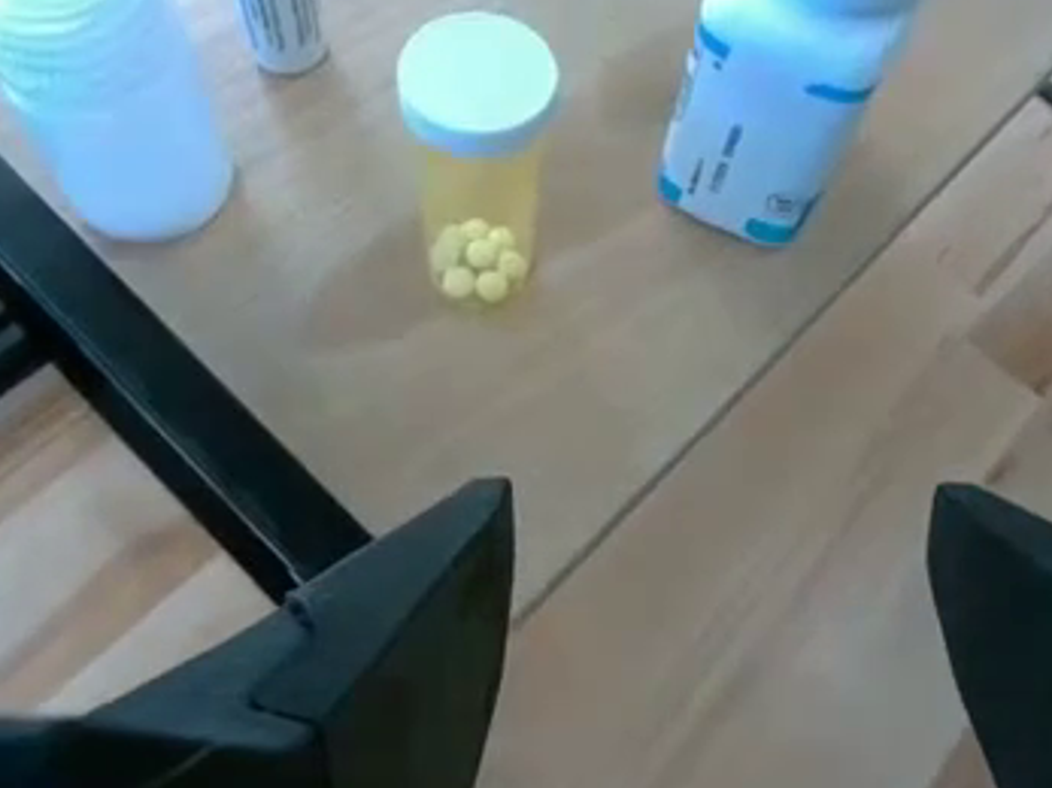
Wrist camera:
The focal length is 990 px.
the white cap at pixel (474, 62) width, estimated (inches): 1
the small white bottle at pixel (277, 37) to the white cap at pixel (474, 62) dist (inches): 3
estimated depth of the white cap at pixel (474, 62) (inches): 6
